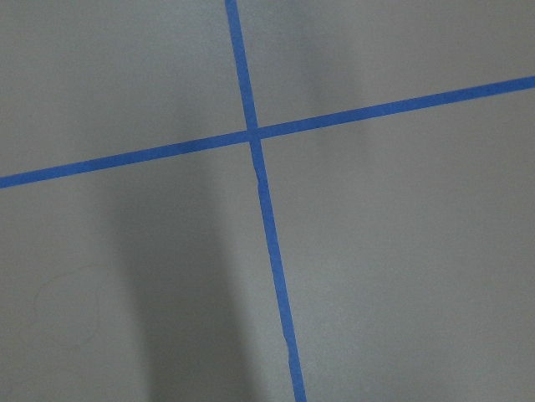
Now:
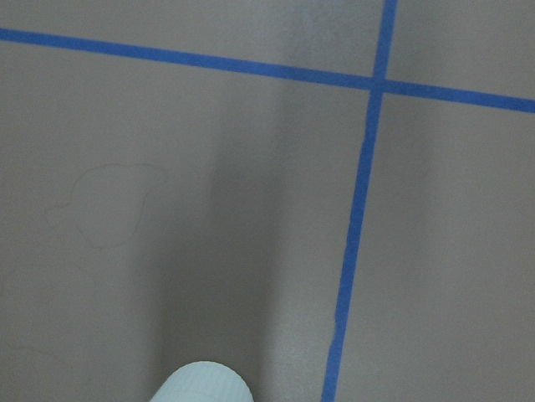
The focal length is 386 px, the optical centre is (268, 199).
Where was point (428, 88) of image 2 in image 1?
[295, 124]
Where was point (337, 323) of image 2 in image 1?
[288, 341]
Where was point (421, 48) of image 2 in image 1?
[279, 93]
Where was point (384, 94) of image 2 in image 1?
[262, 140]
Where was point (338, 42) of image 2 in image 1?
[209, 110]
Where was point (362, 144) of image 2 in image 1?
[258, 188]
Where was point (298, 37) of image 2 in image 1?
[175, 117]
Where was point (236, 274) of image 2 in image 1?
[192, 329]
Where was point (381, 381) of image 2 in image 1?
[340, 375]
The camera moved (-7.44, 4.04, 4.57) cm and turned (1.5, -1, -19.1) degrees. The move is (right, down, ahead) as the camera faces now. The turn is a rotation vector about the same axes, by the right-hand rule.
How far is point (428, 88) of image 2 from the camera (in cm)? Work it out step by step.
In image 1: (295, 124)
Lens distortion: small
Without the rotation = (295, 124) rotated by (-1.5, 1, 19.1) degrees = (323, 148)
Disparity in x = 323 - 428 = -105 px
Pixels from centre = 323 - 268 = 55 px
Depth = (focal length · move right - pixels from centre · move ahead) / disparity = (386 · (-7.44) - 55 · 4.57) / (-105) = (-2871.84 - 251.35) / (-105) = -3123.19 / (-105) = 29.7 cm
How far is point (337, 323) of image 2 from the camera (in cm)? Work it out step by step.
In image 1: (288, 341)
Lens distortion: small
Without the rotation = (288, 341) rotated by (-1.5, 1, 19.1) degrees = (245, 352)
Disparity in x = 245 - 337 = -92 px
Pixels from centre = 245 - 268 = -23 px
Depth = (focal length · move right - pixels from centre · move ahead) / disparity = (386 · (-7.44) - (-23) · 4.57) / (-92) = (-2871.84 - (-105.11)) / (-92) = -2766.73 / (-92) = 30.1 cm
